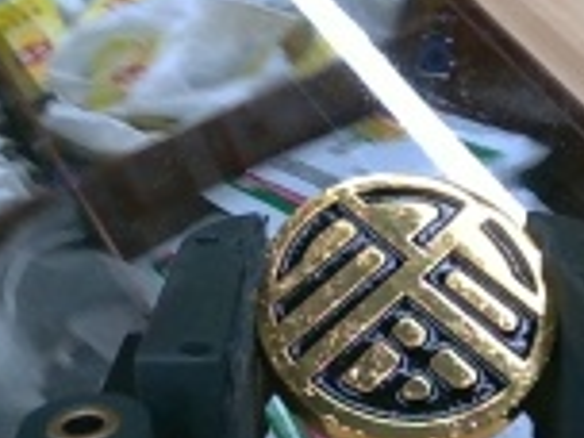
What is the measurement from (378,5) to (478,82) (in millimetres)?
47

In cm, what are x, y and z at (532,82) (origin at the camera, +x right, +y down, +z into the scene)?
(6.8, -3.9, 23.3)

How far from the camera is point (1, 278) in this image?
7.91 inches

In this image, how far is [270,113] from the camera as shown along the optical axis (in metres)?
0.247

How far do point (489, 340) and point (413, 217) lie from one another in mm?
17

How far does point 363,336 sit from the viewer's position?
0.291ft

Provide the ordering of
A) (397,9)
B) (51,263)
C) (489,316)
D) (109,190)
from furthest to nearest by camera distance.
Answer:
(397,9), (109,190), (51,263), (489,316)

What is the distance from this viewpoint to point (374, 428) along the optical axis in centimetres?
8.4

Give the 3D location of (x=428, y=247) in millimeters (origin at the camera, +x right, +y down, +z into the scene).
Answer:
(15, 3, 93)

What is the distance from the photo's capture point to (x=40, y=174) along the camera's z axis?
0.223 m

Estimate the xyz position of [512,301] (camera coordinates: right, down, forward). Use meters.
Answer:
(0.024, 0.009, 0.089)

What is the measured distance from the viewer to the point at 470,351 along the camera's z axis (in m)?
0.087

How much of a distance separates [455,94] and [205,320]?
0.197 metres

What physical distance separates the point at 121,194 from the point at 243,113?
42mm

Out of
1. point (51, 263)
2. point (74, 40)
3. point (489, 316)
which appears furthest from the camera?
point (74, 40)

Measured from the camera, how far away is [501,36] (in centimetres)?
23.9

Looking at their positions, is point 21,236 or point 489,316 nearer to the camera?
point 489,316

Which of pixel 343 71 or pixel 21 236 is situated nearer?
pixel 21 236

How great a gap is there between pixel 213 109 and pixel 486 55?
0.268 feet

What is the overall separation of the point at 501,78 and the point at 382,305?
0.552ft

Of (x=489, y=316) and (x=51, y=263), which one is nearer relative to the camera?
(x=489, y=316)

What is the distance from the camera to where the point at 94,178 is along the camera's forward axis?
22.4 cm

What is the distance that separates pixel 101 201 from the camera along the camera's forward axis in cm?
22.5
